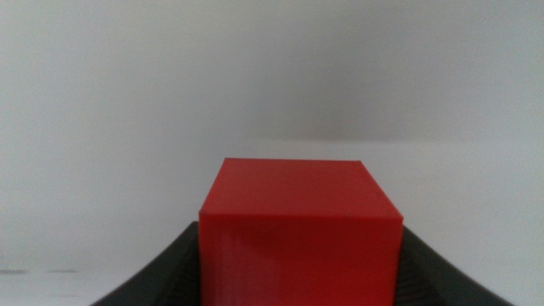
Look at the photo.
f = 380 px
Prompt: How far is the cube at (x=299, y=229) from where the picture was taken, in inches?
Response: 4.1 in

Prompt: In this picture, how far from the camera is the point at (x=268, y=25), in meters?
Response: 0.186 m

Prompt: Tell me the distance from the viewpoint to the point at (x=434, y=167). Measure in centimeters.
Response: 19.7 cm

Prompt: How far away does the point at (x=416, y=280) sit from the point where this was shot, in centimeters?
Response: 9.0 cm

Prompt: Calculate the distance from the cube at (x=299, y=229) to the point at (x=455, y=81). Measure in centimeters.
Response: 13.1 cm

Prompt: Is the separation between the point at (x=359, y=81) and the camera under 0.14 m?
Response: no

